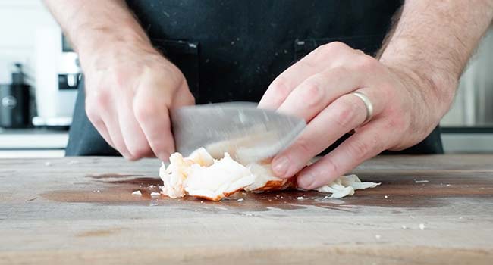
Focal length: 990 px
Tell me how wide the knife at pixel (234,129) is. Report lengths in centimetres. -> I'd put it at 4.3 cm.
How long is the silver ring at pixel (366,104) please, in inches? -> It measures roughly 0.9 in.
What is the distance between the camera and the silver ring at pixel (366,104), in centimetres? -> Approximately 77.7 cm.
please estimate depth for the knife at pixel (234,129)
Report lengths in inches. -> Looks like 30.5 in.
